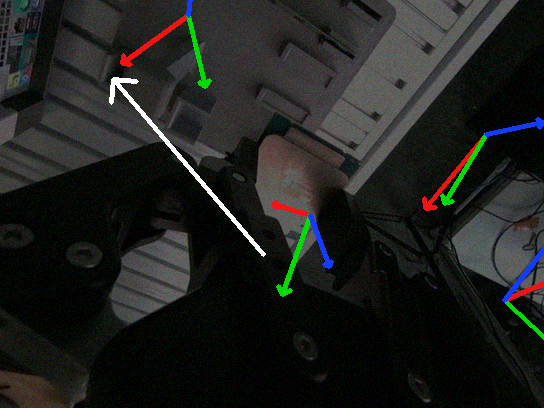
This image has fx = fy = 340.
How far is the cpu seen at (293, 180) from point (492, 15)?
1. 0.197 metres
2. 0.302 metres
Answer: 2
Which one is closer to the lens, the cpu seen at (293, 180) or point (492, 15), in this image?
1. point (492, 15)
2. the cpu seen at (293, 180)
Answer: 2
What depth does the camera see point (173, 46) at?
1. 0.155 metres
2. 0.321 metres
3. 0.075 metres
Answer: 2
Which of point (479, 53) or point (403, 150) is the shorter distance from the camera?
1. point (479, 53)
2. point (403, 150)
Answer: 1
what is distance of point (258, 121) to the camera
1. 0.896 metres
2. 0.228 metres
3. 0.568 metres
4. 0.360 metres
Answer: 4
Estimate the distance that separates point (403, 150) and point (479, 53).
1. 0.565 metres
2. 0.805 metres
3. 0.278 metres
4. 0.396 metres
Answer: 4
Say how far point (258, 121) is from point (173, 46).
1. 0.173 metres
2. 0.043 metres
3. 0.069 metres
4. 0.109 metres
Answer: 4
